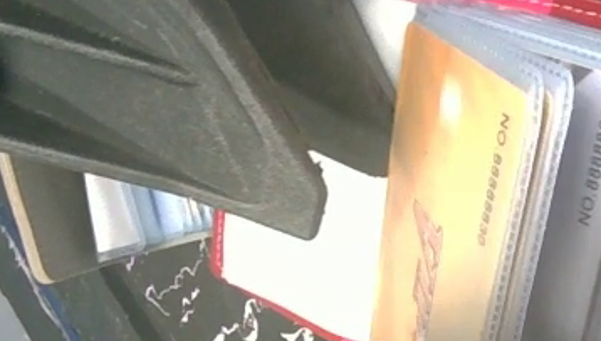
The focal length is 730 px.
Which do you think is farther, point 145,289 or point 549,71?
point 145,289

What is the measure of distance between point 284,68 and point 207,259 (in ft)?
0.44

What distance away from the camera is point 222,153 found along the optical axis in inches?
5.81

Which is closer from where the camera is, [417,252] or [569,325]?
[569,325]

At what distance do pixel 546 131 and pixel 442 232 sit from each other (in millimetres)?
38

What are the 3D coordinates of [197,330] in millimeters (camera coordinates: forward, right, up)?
(318, -43, -68)

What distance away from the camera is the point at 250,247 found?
0.744ft

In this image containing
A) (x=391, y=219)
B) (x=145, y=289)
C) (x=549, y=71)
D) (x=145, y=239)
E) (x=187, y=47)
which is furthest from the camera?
(x=145, y=289)

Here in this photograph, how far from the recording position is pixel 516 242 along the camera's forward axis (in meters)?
0.12

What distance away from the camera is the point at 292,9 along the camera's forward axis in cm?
17.7

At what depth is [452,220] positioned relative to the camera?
14.2 centimetres

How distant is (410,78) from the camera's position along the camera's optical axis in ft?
0.52

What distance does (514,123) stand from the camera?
0.393 feet

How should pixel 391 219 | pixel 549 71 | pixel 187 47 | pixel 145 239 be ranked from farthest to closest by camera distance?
pixel 145 239 → pixel 391 219 → pixel 187 47 → pixel 549 71

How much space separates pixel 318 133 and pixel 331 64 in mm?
18

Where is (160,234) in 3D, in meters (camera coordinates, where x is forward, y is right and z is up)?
(0.266, -0.047, -0.023)

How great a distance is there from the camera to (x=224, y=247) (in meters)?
0.24

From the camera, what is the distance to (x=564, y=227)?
0.13 meters

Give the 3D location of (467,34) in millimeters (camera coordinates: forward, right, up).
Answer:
(141, 32, 26)

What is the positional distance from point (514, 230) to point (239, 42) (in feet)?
0.20

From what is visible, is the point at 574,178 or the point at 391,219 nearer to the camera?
the point at 574,178

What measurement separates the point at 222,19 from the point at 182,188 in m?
0.03

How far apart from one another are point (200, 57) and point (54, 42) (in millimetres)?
27
